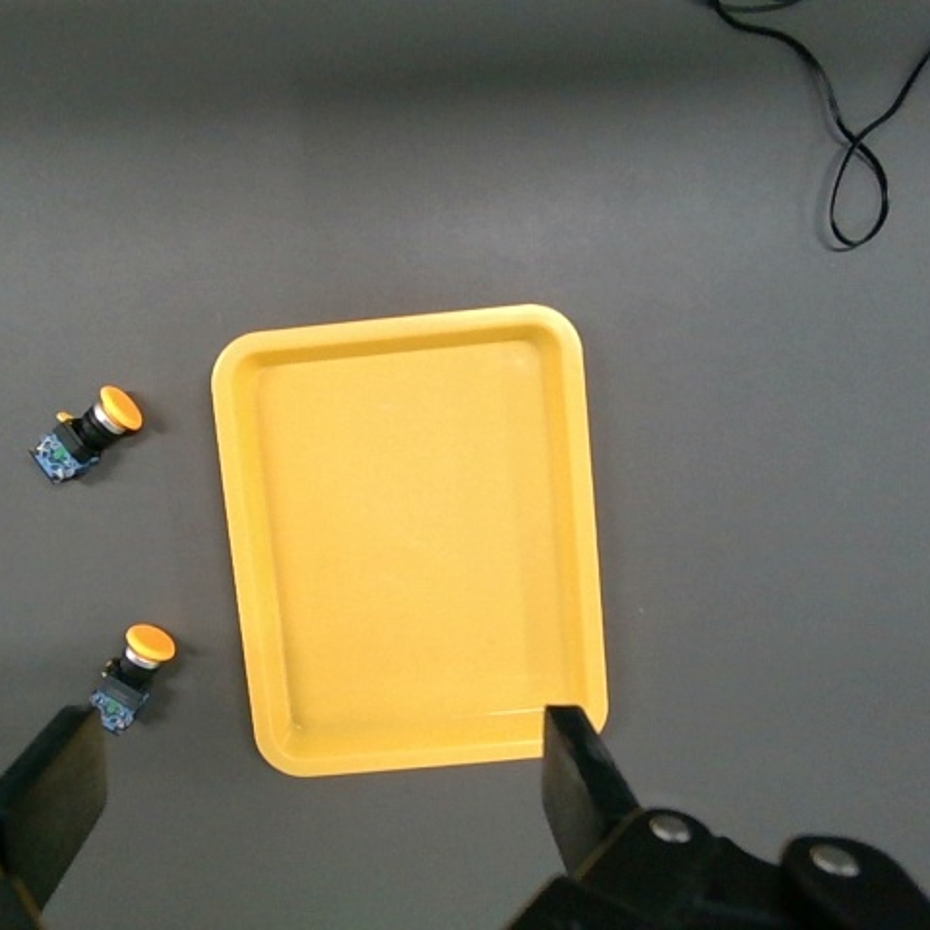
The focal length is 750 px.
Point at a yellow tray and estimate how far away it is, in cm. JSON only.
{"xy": [405, 454], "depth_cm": 56.8}
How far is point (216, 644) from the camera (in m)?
0.592
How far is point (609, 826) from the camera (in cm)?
11.1
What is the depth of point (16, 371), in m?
0.578
